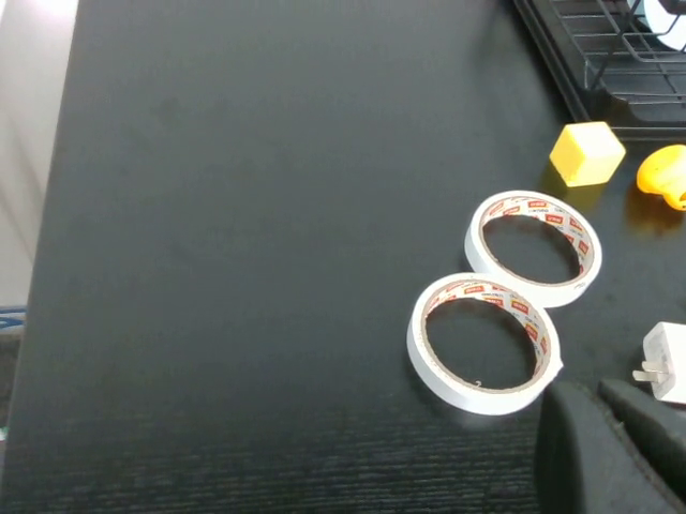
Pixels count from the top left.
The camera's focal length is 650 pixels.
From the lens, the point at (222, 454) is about 35.4 centimeters away.
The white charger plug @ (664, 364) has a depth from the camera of 40.5 centimeters.
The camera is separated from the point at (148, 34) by 57.4 centimeters.
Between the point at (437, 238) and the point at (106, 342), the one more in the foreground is the point at (106, 342).
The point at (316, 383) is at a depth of 38.7 centimeters.
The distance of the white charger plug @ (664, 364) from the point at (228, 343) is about 27.0 centimeters.
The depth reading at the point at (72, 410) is 35.9 centimeters.
